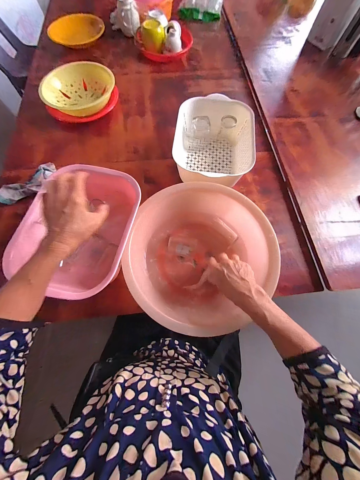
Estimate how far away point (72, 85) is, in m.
0.600
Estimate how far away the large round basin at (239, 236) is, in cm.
41.4
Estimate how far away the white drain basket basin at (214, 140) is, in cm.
52.3
